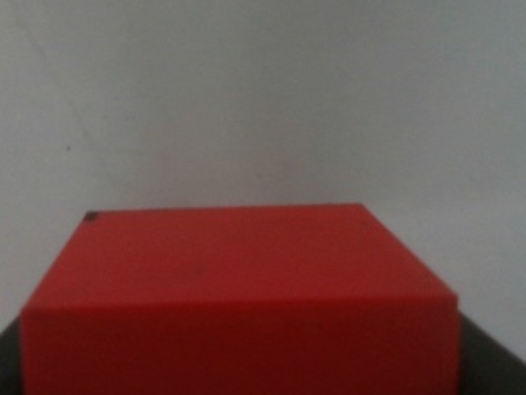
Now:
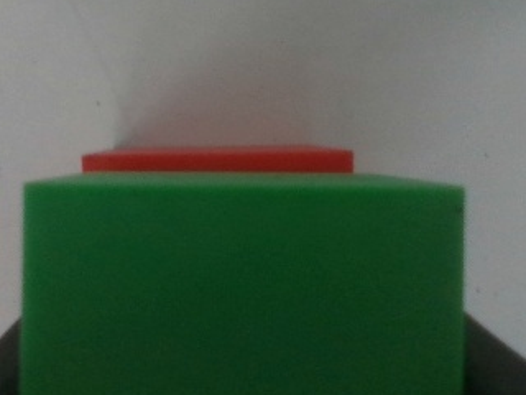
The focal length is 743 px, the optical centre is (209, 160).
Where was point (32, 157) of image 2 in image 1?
out of view
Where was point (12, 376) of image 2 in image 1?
on the gripper
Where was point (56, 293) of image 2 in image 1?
moved
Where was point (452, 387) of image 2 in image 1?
on the gripper
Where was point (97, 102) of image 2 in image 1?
[68, 148]
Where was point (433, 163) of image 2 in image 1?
[422, 191]
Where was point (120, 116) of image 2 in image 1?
[94, 160]
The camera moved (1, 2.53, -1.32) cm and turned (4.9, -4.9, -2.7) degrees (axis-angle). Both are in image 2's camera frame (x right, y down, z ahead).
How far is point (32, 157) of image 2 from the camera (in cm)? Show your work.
In image 1: out of view, so can't triangulate
Estimated depth ≈ 18.7 cm
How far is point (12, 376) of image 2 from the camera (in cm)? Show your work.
In image 1: it moves with the camera, so can't triangulate
Estimated depth ≈ 9.2 cm
